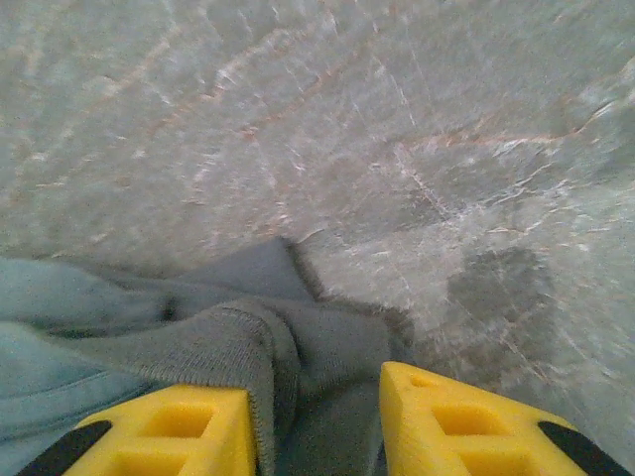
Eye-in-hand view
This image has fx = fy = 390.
Is the point at <148, 415> located more distant from the camera compared to the point at <130, 272>?
[1] Yes
[2] No
Answer: 2
Range to the point at <505, 318>?
[1] 16.7 centimetres
[2] 10.9 centimetres
Answer: 2
Is the point at <324, 268> less than 20 centimetres out from the lens?
[1] No
[2] Yes
Answer: 2
